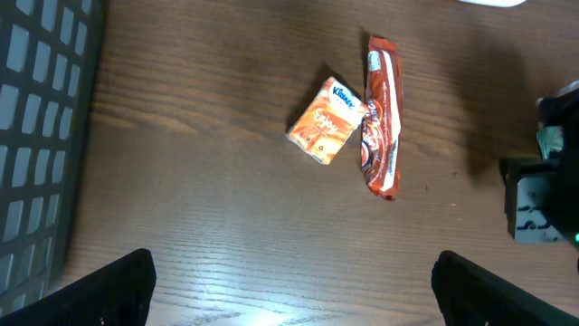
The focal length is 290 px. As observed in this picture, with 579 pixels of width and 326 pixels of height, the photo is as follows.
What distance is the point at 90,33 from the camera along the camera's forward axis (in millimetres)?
259

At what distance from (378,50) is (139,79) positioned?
0.248 m

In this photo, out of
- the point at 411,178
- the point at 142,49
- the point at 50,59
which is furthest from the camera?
the point at 411,178

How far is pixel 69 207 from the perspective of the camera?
0.275 metres

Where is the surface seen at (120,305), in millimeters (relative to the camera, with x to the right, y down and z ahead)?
(-49, 40, 83)

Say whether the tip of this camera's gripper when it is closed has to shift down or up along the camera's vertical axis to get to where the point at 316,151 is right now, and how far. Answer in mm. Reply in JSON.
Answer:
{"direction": "up", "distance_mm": 45}

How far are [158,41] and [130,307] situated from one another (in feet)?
0.935

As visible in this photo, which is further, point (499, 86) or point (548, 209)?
point (499, 86)

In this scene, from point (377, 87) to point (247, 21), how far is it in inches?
6.08

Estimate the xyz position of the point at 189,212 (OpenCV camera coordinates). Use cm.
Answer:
(-10.5, 5.0, 30.0)

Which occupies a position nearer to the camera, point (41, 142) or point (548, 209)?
point (41, 142)

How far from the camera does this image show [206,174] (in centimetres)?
30.2

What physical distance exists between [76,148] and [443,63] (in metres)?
0.393

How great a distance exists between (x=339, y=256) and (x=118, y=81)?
0.958 ft

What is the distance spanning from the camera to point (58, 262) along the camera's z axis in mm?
272

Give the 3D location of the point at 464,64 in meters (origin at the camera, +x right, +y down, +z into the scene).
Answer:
(0.201, -0.115, 0.340)

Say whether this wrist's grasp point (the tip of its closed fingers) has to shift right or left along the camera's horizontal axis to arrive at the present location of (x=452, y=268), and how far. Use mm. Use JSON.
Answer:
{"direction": "right", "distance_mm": 47}

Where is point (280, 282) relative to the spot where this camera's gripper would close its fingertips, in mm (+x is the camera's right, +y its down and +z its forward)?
(-12, 91, 213)

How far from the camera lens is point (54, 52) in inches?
8.17

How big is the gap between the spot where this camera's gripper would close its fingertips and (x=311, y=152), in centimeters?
20.0

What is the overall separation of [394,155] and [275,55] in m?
0.164

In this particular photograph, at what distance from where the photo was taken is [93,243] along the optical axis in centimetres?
28.8

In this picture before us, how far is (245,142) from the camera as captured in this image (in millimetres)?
308

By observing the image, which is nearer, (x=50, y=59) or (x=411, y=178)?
(x=50, y=59)

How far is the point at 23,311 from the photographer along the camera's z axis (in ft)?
0.199

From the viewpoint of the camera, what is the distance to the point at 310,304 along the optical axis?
312mm

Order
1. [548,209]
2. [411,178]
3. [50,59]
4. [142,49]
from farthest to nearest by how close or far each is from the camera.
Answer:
[411,178] → [142,49] → [548,209] → [50,59]
